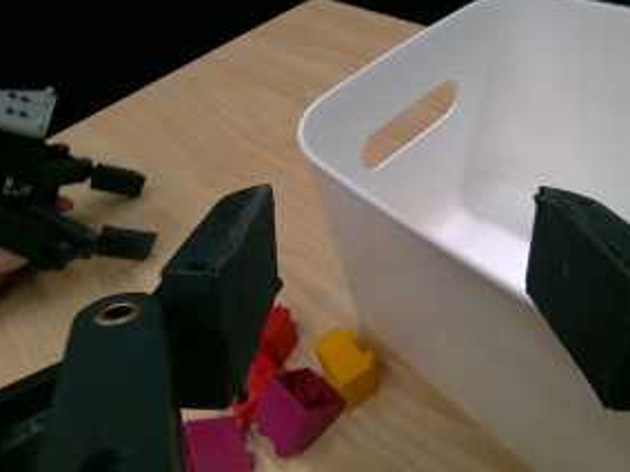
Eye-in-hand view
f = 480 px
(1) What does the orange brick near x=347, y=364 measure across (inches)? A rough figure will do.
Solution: 1 inch.
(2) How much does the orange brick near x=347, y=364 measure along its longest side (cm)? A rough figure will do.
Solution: 4 centimeters.
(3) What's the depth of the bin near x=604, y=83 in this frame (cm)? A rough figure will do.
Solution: 27 centimeters.
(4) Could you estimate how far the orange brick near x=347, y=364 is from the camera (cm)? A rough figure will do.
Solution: 26 centimeters.
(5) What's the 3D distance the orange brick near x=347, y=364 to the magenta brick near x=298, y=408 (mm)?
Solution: 33 millimeters.
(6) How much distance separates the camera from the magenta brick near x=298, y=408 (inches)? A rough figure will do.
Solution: 10 inches.
